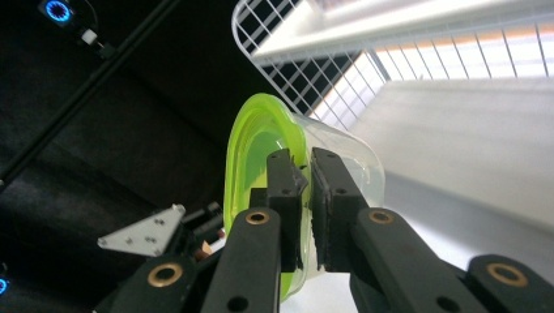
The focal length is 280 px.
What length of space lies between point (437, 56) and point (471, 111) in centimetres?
14.8

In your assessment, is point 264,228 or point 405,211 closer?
point 264,228

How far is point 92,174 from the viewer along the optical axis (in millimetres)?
1078

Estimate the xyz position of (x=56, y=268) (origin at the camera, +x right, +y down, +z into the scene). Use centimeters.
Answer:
(-84.2, 42.7, 108.2)

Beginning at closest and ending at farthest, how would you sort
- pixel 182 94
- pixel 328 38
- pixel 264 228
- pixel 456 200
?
pixel 264 228
pixel 328 38
pixel 456 200
pixel 182 94

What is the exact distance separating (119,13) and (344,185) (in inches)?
47.48

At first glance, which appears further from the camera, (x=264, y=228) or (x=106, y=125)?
(x=106, y=125)

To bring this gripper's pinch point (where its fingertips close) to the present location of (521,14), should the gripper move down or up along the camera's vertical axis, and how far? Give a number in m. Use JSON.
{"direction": "up", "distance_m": 0.064}

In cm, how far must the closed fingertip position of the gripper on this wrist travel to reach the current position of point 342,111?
41.7

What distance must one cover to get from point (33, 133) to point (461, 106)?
4.046 ft

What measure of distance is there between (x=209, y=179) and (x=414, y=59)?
1065 millimetres

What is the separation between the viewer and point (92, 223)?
110.1 cm

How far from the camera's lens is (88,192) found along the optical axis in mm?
1079

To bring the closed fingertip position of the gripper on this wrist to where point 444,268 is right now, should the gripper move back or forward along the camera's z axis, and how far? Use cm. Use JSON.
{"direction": "back", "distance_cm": 5.8}

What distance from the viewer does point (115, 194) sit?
1130 mm

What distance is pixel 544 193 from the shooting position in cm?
22.3

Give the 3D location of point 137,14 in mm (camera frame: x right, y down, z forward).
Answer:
(-503, -520, 1027)

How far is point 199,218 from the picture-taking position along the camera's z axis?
388mm

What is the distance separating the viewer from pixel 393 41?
0.550ft

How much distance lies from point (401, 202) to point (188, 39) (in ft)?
3.598

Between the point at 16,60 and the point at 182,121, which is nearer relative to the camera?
the point at 16,60

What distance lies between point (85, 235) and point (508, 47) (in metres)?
1.342

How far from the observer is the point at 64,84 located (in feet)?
3.258

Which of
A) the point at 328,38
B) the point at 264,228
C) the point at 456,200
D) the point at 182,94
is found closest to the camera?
the point at 264,228

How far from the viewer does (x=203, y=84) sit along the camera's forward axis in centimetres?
123.3

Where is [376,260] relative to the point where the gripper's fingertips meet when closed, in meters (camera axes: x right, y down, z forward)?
(0.012, 0.013, -0.053)

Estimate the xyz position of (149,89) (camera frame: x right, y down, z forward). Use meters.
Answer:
(-0.513, -0.277, 1.149)
